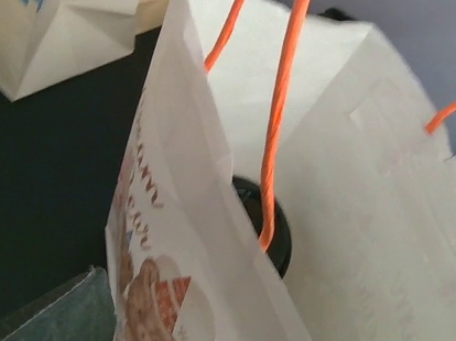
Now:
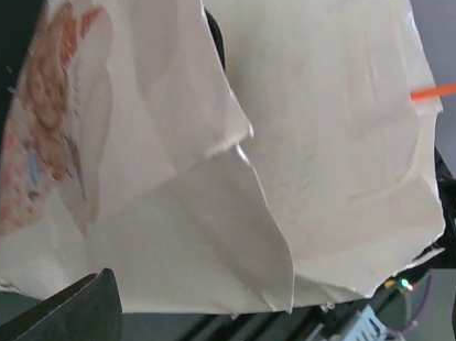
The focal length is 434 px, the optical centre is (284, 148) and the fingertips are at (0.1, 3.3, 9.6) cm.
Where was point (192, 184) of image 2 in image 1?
out of view
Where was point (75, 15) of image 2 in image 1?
[164, 278]
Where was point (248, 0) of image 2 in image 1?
[291, 154]
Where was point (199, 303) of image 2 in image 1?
out of view
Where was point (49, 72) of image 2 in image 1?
[152, 327]
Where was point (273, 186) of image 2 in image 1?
out of view
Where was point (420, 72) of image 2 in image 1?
out of view
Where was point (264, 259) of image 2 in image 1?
out of view
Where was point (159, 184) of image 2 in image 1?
out of view
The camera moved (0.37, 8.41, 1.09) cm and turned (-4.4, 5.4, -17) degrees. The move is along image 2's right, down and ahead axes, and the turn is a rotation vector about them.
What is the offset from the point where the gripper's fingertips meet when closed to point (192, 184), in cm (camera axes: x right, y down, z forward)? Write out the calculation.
In image 1: out of view, so can't triangulate
Estimated depth ≈ 12.6 cm
Right of the camera = (x - centre x) · depth / focal length = (192 - 284) · 12.6 / 434 = -2.7 cm
Down from the camera = (y - centre y) · depth / focal length = (184 - 148) · 12.6 / 434 = 1.0 cm
From the fingertips = (right, down, depth) - fingertips = (-2.7, 1.0, 12.6) - (0.1, 3.3, 9.6) = (-2.8, -2.3, 3.0) cm
Between the fingers? no
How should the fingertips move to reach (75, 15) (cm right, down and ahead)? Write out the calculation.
In image 1: (164, 278)
Lens distortion: small
Without the rotation = (164, 278) rotated by (4.4, -5.4, 17) degrees = (93, 200)
Parallax in y = 200 - 15 = 185 px
Pixels from centre = 200 - 148 = 52 px
Depth = (focal length · move down - pixels from centre · move ahead) / parallax = (434 · 8.41 - 52 · 1.09) / 185 = (3649.94 - 56.68) / 185 = 3593.26 / 185 = 19.4 cm
Right of the camera ≈ -9.5 cm
Down from the camera ≈ -6.0 cm
From the fingertips = (right, down, depth) - fingertips = (-9.5, -6.0, 19.4) - (0.1, 3.3, 9.6) = (-9.6, -9.3, 9.8) cm
Between the fingers? no
